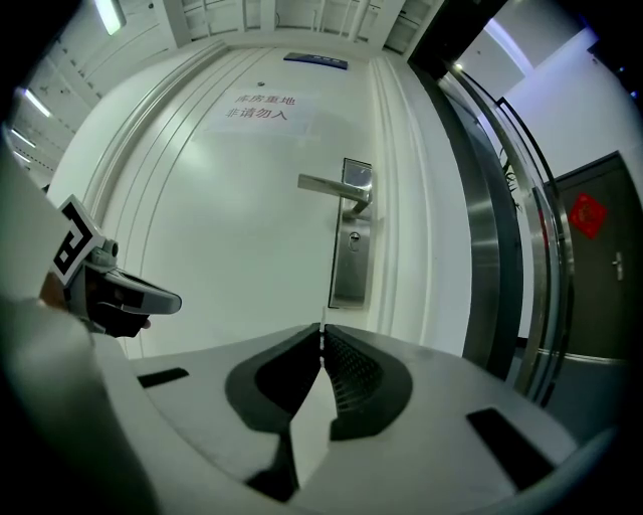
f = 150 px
The surface at <295, 251> appears at a camera distance of twenty-eight centimetres.
The surface at <208, 315> is at a depth of twenty-four centimetres.
Seen from the camera, the surface at <453, 323> lies at a depth of twenty-nine centimetres.
In this photo, of the surface at <350, 194> and the surface at <396, 190>, the more distant one is the surface at <396, 190>.
The z-distance from the camera to the surface at <426, 237> is twenty-seven centimetres.
From where the picture was taken, the surface at <261, 250> is about twenty-seven centimetres away.
Straight-line distance, the surface at <261, 250> to the surface at <350, 194>: nineteen centimetres.
